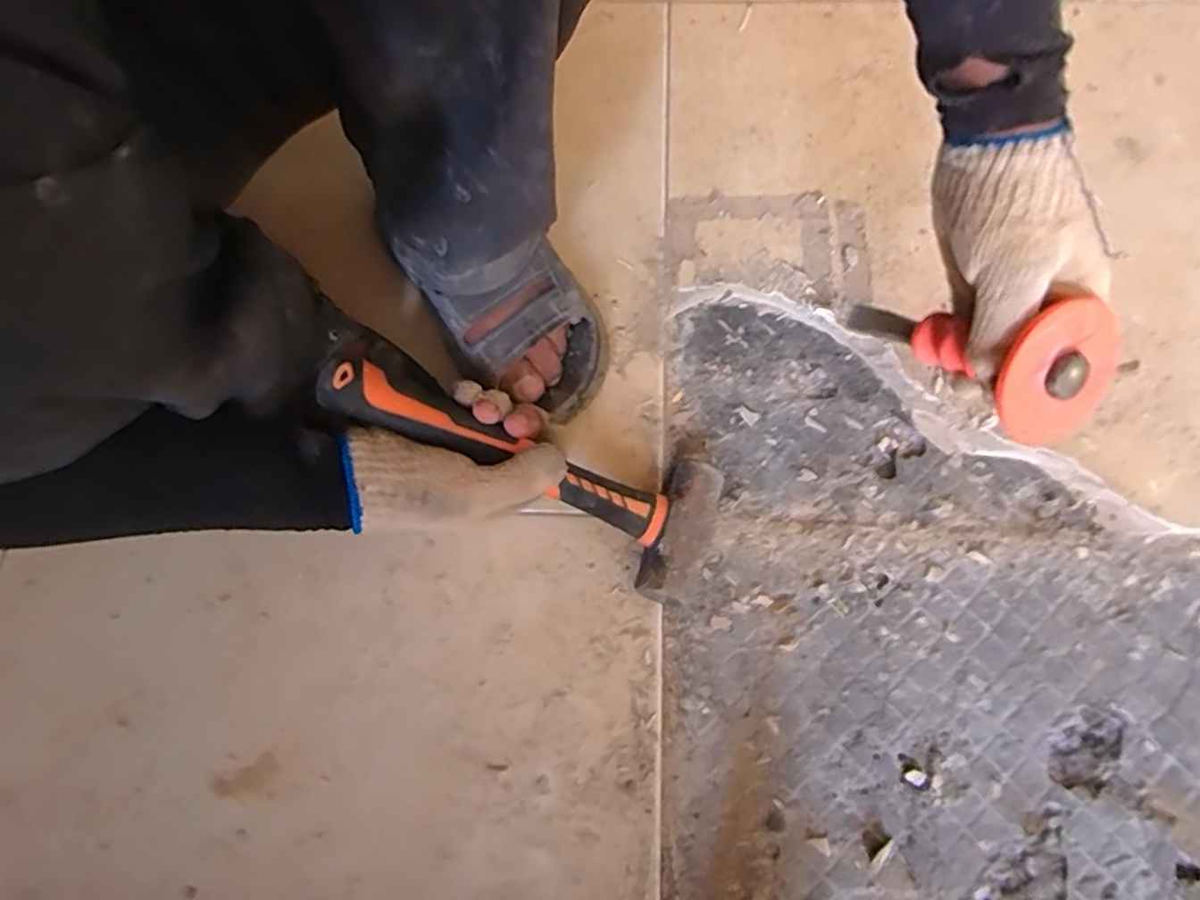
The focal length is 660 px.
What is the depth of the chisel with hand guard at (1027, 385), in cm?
41.7
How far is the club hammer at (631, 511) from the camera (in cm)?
46.0
